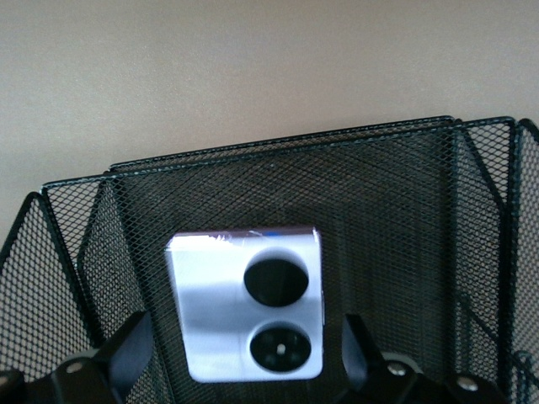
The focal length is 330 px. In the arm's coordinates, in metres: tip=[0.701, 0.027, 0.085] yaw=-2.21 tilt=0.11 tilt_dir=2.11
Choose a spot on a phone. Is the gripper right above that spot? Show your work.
Phone: pixel (214, 316)
Going straight down, the gripper lands at: (250, 321)
Offset right in the image ~ -0.018 m
Offset up in the image ~ 0.003 m
Image right, in the arm's axes = (cos(yaw), sin(yaw)) = (cos(-2.21), sin(-2.21)) = (-0.597, -0.803)
Image up, in the arm's axes = (-sin(yaw), cos(yaw)) = (0.803, -0.597)
Move = offset right * image right + offset up * image up = -0.018 * (-0.597, -0.803) + 0.003 * (0.803, -0.597) = (0.013, 0.013) m
Goal = tip + move = (0.701, 0.027) + (0.013, 0.013) = (0.714, 0.040) m
Length of the move = sqrt(0.013**2 + 0.013**2) = 0.018 m
Lined up (within 0.02 m)? 0.018 < 0.02, so yes
